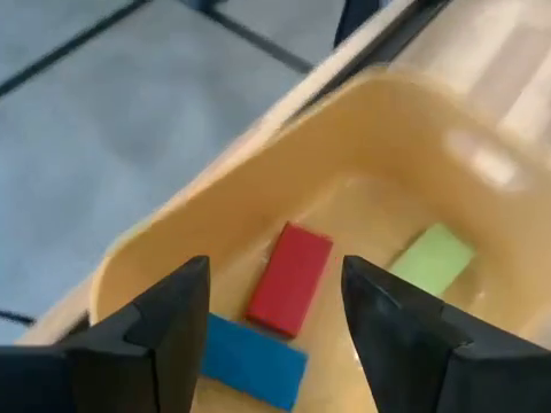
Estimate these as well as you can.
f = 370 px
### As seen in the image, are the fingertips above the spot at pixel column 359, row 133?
No.

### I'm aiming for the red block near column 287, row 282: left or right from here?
Right.

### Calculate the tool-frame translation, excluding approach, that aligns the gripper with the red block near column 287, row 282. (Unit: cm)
1.2 cm to the right and 5.0 cm down.

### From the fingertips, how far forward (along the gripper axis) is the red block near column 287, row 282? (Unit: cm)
7.9 cm.

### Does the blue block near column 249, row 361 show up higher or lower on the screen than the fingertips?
Lower.

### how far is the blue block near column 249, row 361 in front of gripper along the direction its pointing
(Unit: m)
0.053 m.

